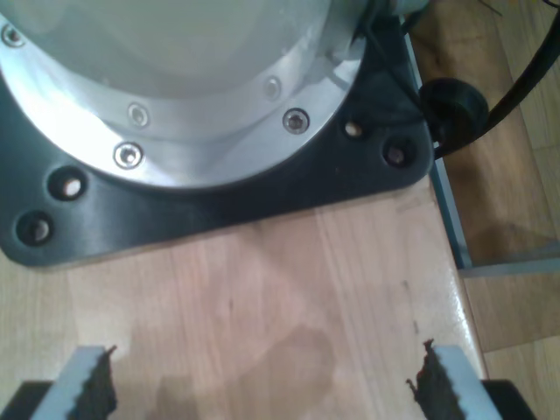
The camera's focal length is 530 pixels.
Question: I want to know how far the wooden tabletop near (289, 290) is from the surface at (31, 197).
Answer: about 9 centimeters

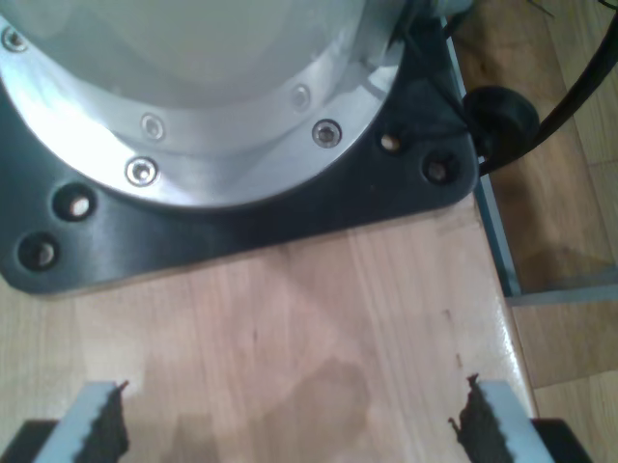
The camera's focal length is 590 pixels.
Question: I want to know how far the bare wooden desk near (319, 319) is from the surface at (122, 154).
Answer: about 8 centimeters

